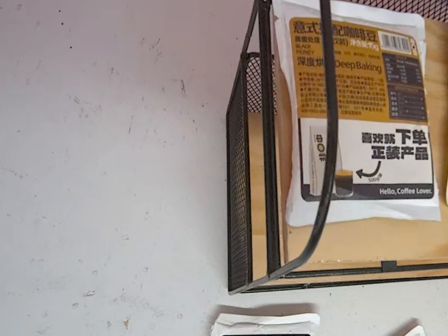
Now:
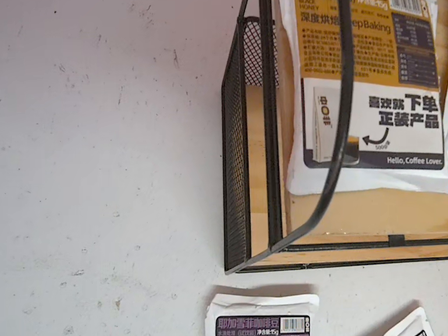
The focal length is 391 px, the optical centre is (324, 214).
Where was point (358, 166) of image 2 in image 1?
[352, 198]
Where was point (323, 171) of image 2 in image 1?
[316, 205]
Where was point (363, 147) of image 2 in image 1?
[356, 180]
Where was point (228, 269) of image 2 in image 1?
[232, 290]
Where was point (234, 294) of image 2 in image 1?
[237, 313]
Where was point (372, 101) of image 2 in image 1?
[364, 137]
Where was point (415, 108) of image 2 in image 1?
[406, 142]
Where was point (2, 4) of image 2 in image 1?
[22, 41]
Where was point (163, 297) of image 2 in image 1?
[169, 317]
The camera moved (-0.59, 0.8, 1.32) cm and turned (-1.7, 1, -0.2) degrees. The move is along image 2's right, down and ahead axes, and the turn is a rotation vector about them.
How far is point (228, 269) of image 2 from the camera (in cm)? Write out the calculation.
In image 1: (232, 290)
Lens distortion: small
With the camera's turn undone = (232, 290) rotated by (1.7, -1, 0.2) degrees = (225, 278)
Parallax in y = 278 - 269 = 9 px, too small to triangulate
Depth by eye: about 31.3 cm
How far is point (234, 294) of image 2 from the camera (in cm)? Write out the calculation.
In image 1: (237, 313)
Lens distortion: small, but non-square pixels can throw off triangulation
Depth by eye: about 33.1 cm
